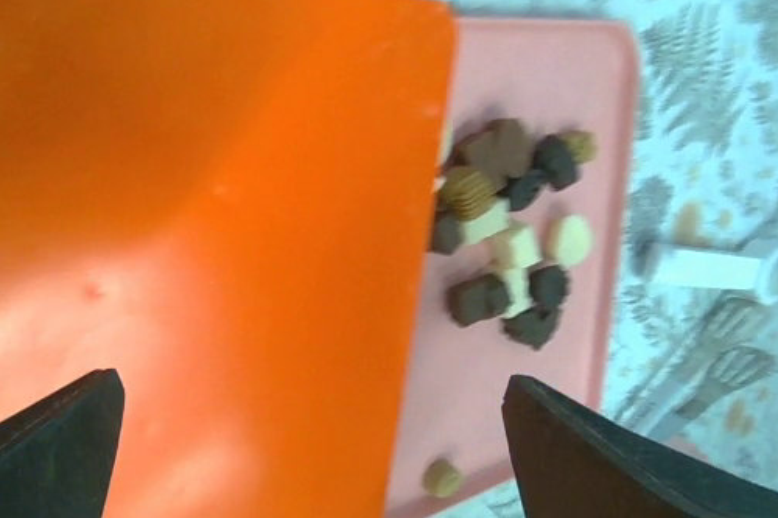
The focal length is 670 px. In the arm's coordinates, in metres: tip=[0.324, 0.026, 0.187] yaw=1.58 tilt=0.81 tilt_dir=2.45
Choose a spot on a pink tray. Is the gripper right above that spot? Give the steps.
Pink tray: at (543, 72)
Spot straight below the gripper: (147, 283)
Gap right in the image ≈ 0.272 m
Gap up in the image ≈ 0.081 m
Image right, in the arm's axes = (cos(yaw), sin(yaw)) = (cos(1.58), sin(1.58)) = (-0.009, 1.000)
Image up, in the arm's axes = (-sin(yaw), cos(yaw)) = (-1.000, -0.009)
Move = gap right · image right + gap up · image up = 0.272 · (-0.009, 1.000) + 0.081 · (-1.000, -0.009) = (-0.083, 0.271) m
Target = tip + move = (0.324, 0.026) + (-0.083, 0.271) = (0.241, 0.297) m
Length of the move = √((-0.083)² + 0.271²) = 0.283 m
Lined up (within 0.02 m)? 0.283 ≥ 0.02, so no
